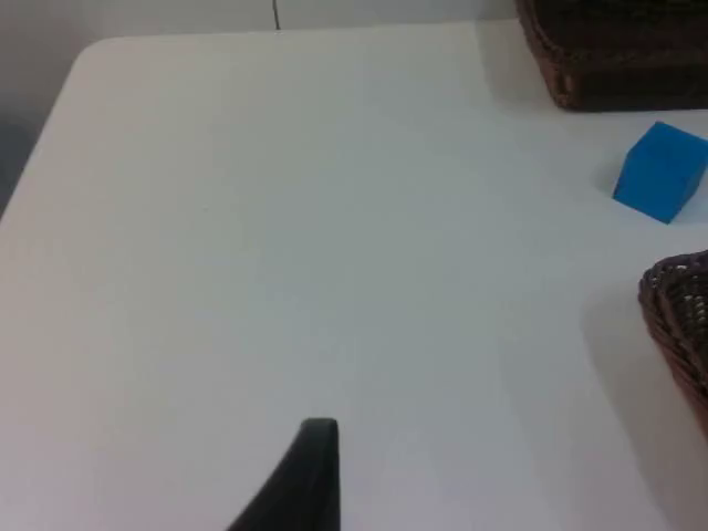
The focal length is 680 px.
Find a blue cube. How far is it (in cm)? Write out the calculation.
Position in the image: (665, 166)
Opposite edges: (643, 211), (681, 130)
Size in pixels = sqrt((681 - 643)^2 + (211 - 130)^2) = 89 px
Physical size: about 6.8 cm
Depth = focal length * physical size / size in pixels = 680 * 6.8 / 89 = 52.0 cm
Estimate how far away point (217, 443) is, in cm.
43.5
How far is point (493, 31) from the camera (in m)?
0.728
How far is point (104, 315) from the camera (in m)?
0.506
